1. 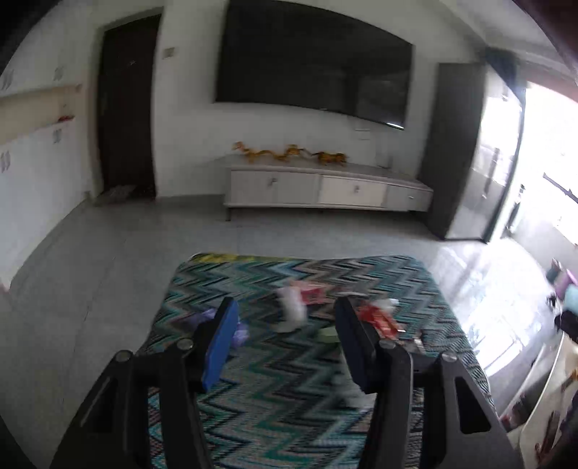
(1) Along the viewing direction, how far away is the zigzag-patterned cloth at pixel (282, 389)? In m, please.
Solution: 0.24 meters
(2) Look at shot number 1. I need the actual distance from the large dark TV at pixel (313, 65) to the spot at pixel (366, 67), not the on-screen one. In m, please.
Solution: 0.43 meters
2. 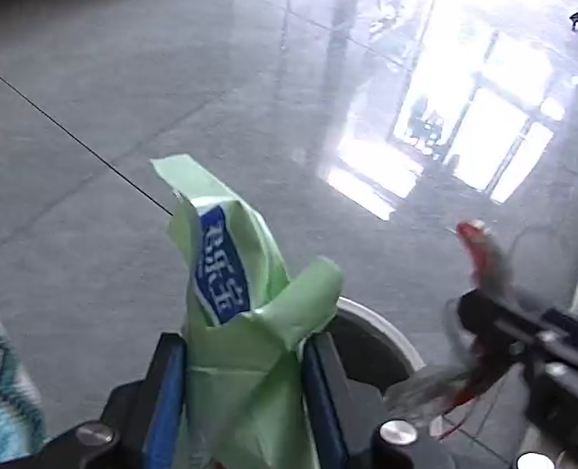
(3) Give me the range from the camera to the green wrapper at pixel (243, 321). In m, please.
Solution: 0.11 meters
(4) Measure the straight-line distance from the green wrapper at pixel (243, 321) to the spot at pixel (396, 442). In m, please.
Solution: 0.05 meters
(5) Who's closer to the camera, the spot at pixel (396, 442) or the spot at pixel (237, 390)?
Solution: The spot at pixel (396, 442)
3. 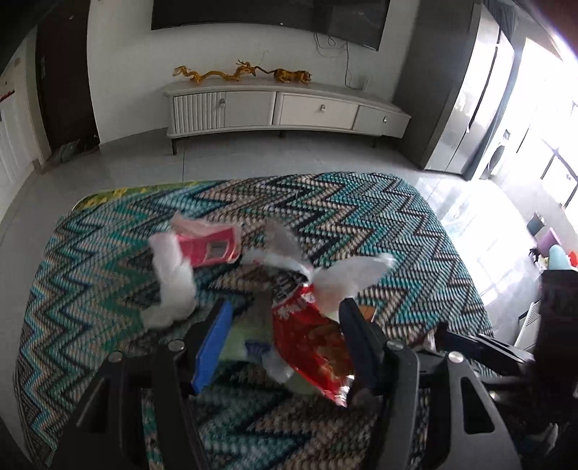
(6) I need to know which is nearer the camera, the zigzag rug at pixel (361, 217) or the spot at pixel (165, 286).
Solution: The spot at pixel (165, 286)
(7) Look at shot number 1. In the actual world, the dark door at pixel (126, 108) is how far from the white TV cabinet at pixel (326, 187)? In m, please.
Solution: 2.09 meters
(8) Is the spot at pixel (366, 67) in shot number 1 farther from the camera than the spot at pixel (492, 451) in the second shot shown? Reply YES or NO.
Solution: YES
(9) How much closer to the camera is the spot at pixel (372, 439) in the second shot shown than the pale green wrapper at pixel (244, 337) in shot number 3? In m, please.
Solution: 0.08 meters
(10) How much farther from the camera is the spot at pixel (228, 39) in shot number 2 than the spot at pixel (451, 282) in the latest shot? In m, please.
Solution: 0.93 meters
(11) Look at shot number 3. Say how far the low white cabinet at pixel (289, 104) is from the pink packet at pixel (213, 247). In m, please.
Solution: 1.28 meters
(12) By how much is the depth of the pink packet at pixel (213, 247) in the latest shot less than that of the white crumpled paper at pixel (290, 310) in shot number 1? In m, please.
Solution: 0.15 meters
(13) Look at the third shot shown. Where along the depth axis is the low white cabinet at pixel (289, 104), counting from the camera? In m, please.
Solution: 1.15 meters
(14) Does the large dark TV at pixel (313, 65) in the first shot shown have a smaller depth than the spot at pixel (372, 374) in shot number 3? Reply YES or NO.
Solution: NO
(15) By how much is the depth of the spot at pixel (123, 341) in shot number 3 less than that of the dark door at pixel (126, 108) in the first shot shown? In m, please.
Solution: 1.33 meters
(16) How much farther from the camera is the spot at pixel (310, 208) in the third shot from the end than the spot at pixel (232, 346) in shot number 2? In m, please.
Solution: 1.70 meters
